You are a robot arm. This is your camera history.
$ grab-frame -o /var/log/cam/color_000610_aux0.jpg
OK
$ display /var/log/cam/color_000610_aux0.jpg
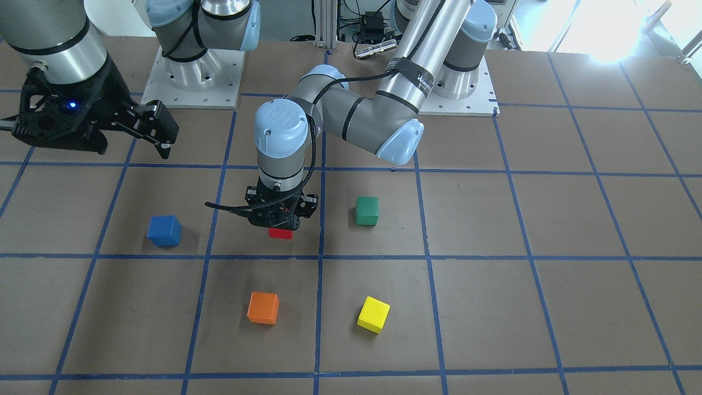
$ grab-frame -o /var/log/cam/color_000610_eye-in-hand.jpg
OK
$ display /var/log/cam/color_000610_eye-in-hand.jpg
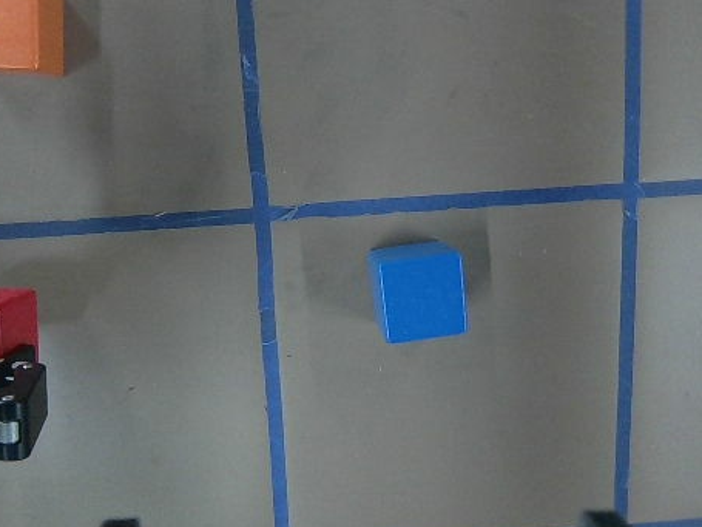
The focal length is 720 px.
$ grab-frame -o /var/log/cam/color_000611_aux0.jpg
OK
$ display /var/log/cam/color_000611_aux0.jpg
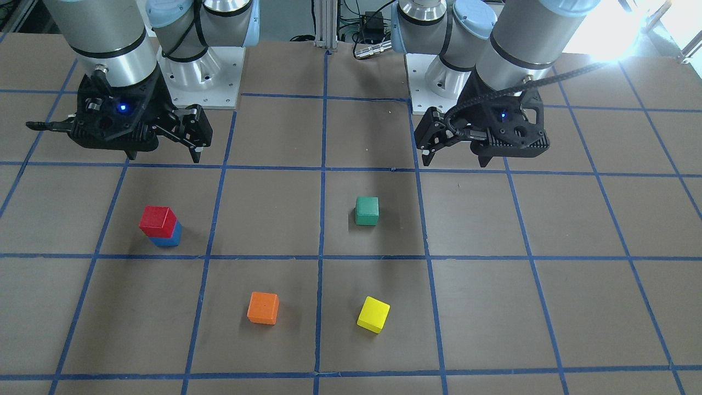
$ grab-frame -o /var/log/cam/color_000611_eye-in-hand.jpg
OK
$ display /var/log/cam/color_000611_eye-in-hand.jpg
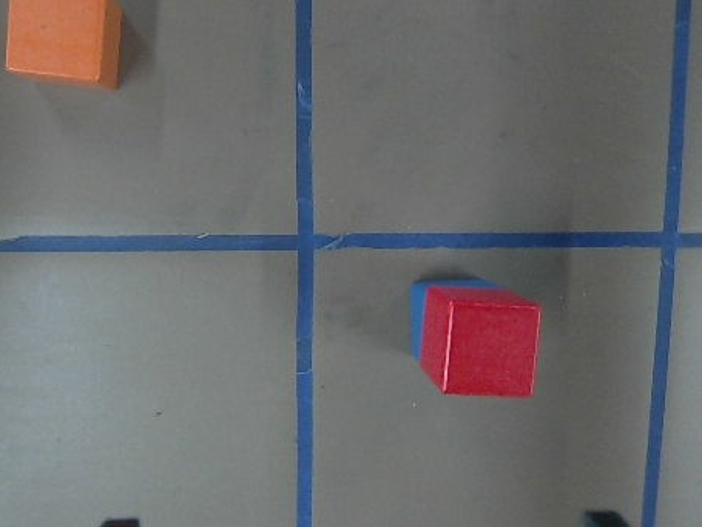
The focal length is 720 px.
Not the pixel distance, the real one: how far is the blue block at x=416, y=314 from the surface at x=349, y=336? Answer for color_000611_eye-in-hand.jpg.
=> 0.047 m
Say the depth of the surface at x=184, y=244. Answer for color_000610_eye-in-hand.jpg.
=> 0.449 m
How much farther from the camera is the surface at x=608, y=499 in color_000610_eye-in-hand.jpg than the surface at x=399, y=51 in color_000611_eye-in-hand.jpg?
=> 0.068 m
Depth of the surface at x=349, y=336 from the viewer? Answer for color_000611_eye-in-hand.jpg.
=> 0.457 m
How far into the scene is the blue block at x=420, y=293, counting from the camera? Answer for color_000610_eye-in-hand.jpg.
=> 0.418 m
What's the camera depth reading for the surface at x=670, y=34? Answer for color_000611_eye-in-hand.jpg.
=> 0.462 m
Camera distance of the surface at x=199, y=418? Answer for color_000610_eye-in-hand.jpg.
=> 0.469 m
